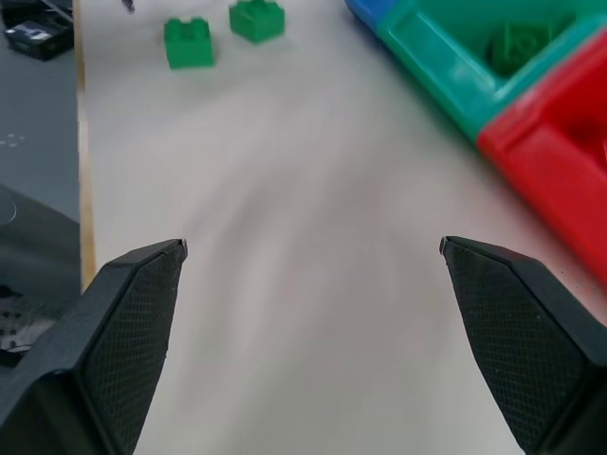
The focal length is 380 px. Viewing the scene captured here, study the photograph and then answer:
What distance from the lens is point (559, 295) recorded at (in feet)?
0.217

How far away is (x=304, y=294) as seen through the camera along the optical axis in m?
0.155

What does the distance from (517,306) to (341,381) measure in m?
0.078

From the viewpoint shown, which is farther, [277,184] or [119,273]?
[277,184]

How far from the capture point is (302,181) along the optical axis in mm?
196

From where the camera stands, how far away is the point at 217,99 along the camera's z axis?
9.42 inches

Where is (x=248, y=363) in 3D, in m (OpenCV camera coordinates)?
(-0.018, 0.050, 0.136)

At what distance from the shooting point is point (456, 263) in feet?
0.315

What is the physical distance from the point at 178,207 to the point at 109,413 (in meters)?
0.132

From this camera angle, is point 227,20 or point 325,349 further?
point 227,20

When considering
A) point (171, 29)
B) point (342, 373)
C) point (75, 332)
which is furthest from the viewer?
point (171, 29)

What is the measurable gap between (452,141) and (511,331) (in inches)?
6.62

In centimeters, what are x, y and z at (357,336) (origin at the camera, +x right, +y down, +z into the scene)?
(2.2, 4.3, 14.3)

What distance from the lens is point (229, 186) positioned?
19.3cm

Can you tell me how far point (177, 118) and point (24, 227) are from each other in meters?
0.229

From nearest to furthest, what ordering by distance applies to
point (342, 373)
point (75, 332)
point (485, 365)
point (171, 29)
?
point (75, 332) < point (485, 365) < point (342, 373) < point (171, 29)

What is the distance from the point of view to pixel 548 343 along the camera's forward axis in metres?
0.062

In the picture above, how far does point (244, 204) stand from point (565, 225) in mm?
143

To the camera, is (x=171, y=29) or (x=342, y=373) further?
(x=171, y=29)

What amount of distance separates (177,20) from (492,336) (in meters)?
0.270

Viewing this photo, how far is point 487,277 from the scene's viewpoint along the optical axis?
0.264ft

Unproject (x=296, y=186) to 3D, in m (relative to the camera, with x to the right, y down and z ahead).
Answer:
(-0.001, -0.021, 0.194)

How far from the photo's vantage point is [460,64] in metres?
0.200
